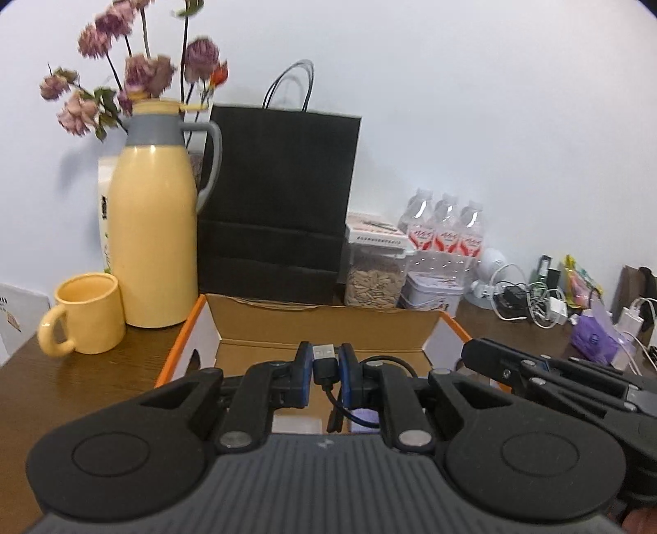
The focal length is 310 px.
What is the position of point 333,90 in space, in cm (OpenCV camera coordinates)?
(1.3, -35.5, 52.0)

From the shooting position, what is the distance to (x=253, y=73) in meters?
0.493

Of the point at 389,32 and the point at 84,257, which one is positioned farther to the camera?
the point at 84,257

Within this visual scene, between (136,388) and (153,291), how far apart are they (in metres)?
0.140

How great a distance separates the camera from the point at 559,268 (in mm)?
680

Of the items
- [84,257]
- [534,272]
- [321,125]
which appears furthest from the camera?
[534,272]

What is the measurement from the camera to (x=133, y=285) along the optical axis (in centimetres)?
35.3

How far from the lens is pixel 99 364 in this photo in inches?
11.34

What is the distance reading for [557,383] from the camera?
0.101 metres

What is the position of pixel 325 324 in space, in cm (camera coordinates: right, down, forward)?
(-0.1, 6.5, 39.5)

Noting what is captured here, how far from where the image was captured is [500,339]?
1.652 feet

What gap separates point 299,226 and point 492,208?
45.0 cm

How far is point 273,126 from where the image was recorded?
448 millimetres

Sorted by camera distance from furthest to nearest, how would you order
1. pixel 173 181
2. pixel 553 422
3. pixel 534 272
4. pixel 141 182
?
pixel 534 272, pixel 173 181, pixel 141 182, pixel 553 422

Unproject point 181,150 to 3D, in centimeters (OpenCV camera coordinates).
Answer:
(-19.4, -16.5, 35.6)

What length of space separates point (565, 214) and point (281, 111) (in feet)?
2.455

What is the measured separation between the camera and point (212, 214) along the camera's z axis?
489 millimetres

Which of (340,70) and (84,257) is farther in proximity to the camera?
(84,257)

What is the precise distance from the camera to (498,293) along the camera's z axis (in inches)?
25.83

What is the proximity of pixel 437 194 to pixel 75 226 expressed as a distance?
0.859m

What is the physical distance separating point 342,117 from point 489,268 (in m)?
0.439

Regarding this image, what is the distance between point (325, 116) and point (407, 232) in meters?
0.274

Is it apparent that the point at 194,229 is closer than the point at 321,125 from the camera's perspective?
Yes
